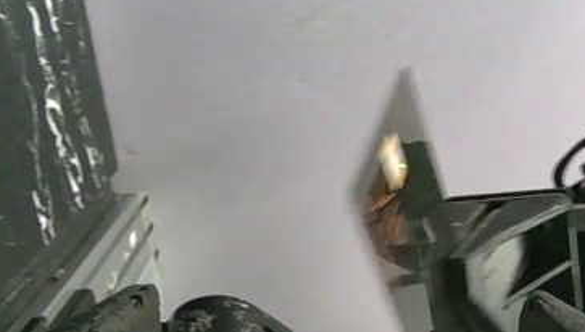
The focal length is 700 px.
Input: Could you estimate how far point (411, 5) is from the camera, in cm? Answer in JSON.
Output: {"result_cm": 62.4}
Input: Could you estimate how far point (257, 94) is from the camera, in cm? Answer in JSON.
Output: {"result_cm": 65.4}
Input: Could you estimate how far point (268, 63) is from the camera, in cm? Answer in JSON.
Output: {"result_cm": 64.4}
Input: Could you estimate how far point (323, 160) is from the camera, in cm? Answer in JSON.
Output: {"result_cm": 67.4}
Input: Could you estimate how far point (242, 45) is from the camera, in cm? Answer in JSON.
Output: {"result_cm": 63.9}
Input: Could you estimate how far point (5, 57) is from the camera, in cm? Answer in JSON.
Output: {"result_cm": 44.5}
